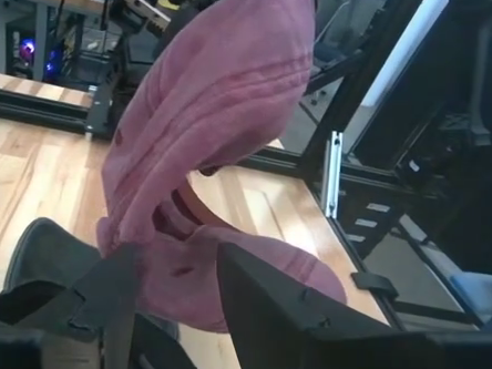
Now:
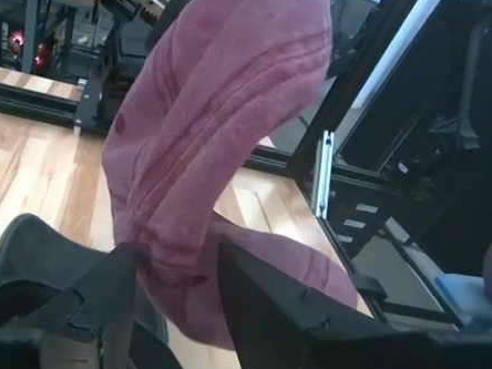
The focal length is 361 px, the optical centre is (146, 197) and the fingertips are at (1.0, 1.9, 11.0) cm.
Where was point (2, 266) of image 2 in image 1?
[21, 268]
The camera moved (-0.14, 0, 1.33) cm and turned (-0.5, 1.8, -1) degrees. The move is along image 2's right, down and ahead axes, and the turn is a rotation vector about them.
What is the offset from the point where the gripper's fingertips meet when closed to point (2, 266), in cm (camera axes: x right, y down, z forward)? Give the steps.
Same point in image 1: (21, 268)
Lens distortion: small
Corrected for the turn = (21, 268) rotated by (0.5, -1.8, 1) degrees = (7, 263)
Parallax in x = 7 - 2 = 5 px, too small to triangulate
Depth: about 28.8 cm
Right of the camera = (x - centre x) * depth / focal length = (2 - 146) * 28.8 / 361 = -11.5 cm
Down from the camera = (y - centre y) * depth / focal length = (266 - 197) * 28.8 / 361 = 5.5 cm
Offset = (right, down, depth) - fingertips = (-11.5, 5.5, 28.8) - (1.0, 1.9, 11.0) = (-12.5, 3.6, 17.8) cm
Would closing now pinch that exact spot? no
